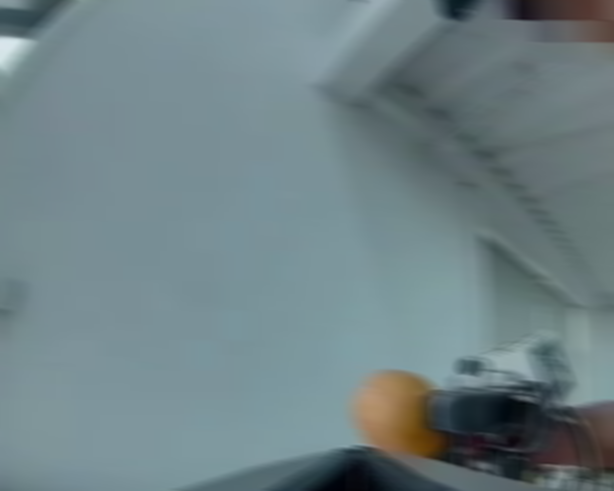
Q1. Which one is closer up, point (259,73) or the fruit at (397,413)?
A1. fruit at (397,413)

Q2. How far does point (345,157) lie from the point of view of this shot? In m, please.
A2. 1.32

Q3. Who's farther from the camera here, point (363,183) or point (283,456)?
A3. point (363,183)

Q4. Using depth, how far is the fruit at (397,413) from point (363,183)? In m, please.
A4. 1.25

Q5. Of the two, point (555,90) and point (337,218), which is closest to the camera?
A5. point (337,218)

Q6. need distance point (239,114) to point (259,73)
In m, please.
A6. 0.28

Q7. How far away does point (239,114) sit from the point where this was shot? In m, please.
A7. 1.10

